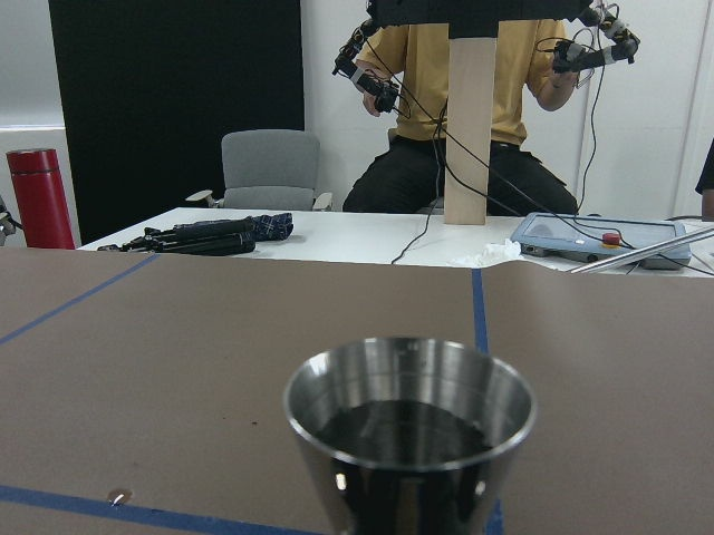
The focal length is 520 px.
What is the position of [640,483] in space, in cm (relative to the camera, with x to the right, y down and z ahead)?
(15.1, 11.3, 27.5)

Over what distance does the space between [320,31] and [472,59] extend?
1.43 m

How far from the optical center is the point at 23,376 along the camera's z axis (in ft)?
1.29

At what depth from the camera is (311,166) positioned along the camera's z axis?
7.477 feet

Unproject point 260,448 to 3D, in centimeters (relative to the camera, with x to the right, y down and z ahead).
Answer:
(-5.8, 10.6, 30.9)

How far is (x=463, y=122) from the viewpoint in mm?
1117

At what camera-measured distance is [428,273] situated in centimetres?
58.8

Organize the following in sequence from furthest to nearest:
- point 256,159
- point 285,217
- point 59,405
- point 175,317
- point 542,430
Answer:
point 256,159 → point 285,217 → point 175,317 → point 59,405 → point 542,430

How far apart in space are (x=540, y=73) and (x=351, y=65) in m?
0.58

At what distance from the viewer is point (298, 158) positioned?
2.27 metres

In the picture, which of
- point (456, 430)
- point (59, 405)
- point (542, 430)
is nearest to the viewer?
point (456, 430)

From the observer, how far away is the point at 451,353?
0.25 metres

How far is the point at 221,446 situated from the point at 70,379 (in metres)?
0.15

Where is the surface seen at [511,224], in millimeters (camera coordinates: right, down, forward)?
(348, -104, 1174)

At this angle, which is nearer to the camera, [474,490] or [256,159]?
[474,490]

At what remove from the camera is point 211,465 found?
0.972 feet

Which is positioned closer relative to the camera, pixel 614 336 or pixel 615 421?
pixel 615 421

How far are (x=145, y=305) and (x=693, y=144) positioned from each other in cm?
244.0

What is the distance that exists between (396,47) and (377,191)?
485mm

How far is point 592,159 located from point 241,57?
161.3 cm

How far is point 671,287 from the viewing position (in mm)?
535

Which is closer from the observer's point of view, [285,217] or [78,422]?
[78,422]

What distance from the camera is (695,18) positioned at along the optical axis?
2.06m
